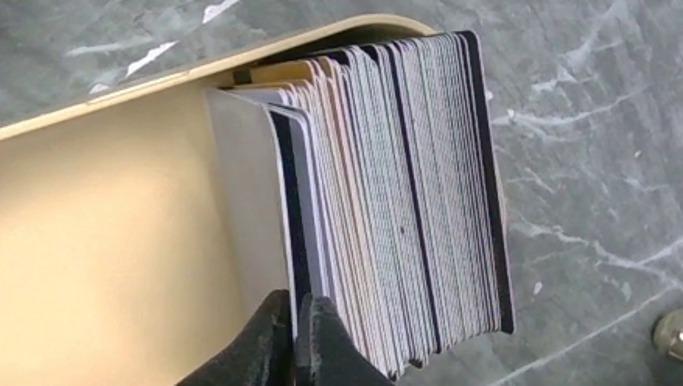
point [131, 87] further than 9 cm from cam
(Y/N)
Y

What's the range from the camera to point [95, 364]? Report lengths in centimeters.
roughly 20.0 cm

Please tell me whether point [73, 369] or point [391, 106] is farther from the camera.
point [73, 369]

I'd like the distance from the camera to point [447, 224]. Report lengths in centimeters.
roughly 18.4 cm

